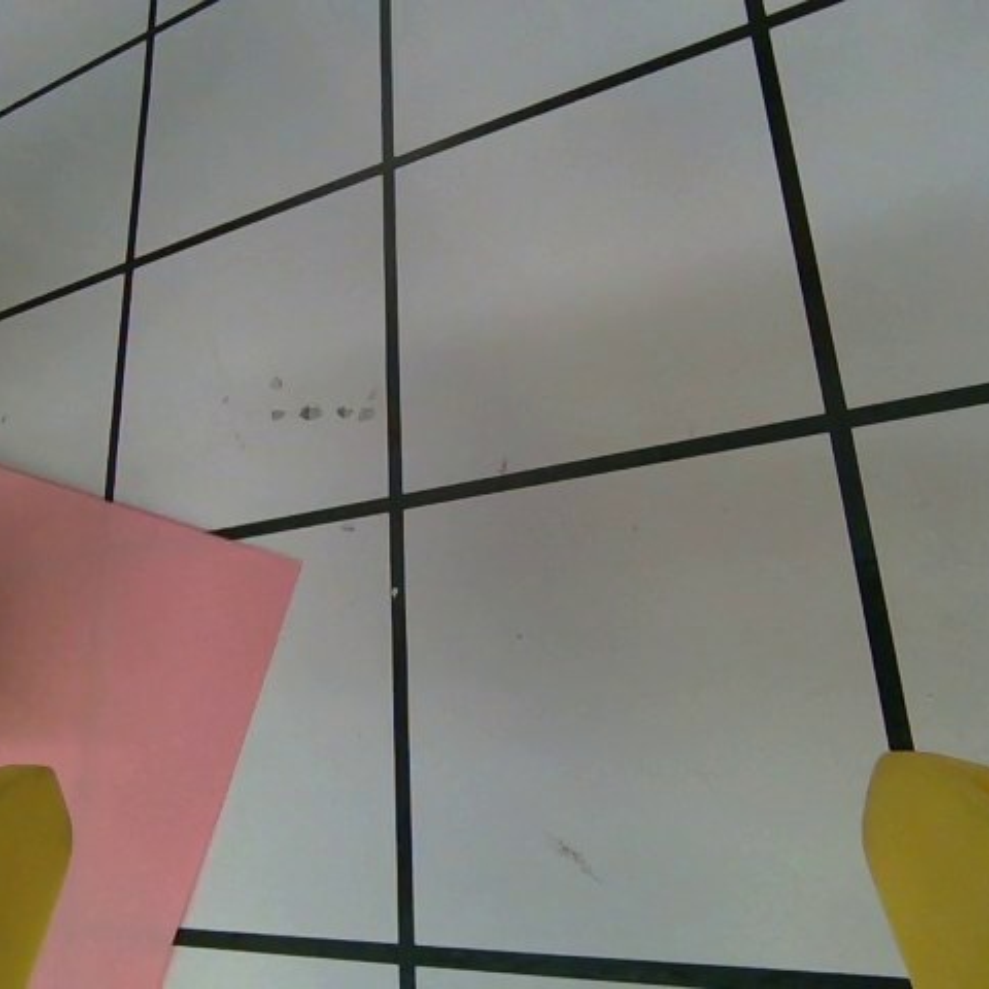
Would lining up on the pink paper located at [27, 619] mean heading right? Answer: nope
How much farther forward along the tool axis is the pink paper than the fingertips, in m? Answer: Looks like 0.140 metres.
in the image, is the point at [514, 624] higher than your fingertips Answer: Yep.
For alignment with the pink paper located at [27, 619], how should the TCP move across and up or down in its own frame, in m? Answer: Shift 0.131 metres to the left and 0.071 metres down.
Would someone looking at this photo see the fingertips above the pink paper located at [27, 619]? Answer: Nope.
